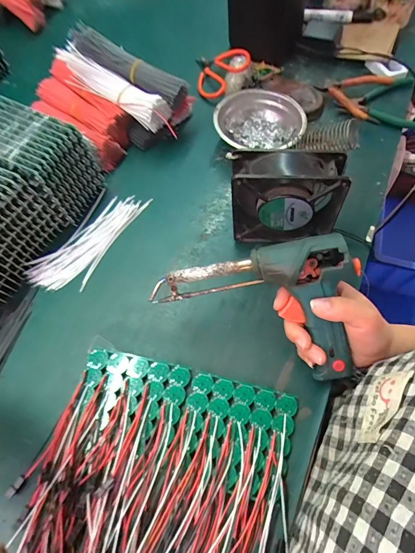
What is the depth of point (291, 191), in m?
0.37
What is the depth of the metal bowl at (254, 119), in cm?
49.8
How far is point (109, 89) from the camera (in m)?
0.45
